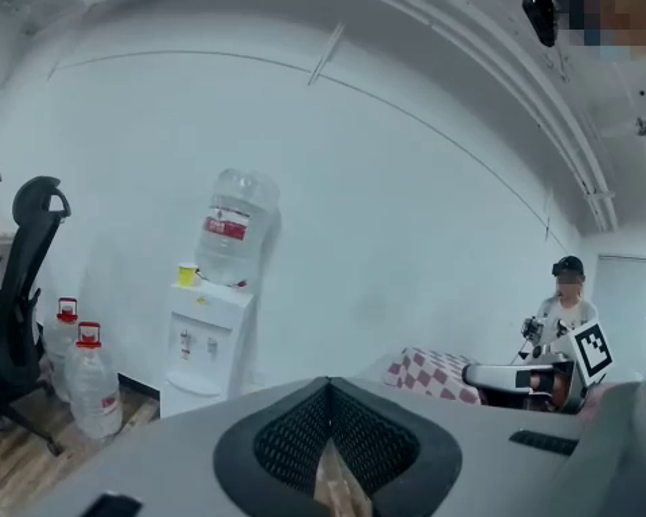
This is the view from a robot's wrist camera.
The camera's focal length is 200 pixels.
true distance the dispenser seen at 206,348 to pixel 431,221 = 133.2 centimeters
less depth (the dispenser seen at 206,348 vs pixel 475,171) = the dispenser seen at 206,348
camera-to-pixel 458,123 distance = 121.0 centimeters
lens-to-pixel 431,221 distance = 114.0 centimeters
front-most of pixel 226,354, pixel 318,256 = pixel 226,354
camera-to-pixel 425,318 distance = 113.5 centimeters
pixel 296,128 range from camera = 100.4 centimeters
